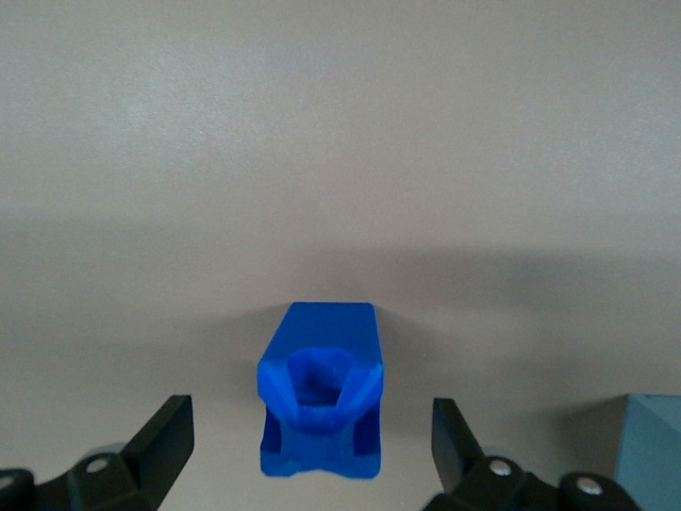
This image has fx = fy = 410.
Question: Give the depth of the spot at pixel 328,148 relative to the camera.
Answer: I'd say 8.3 in.

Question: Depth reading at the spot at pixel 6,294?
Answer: 8.9 in or so.

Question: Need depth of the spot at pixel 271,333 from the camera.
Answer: The camera is 9.0 in from the spot at pixel 271,333.

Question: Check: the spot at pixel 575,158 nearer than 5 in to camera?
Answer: No.

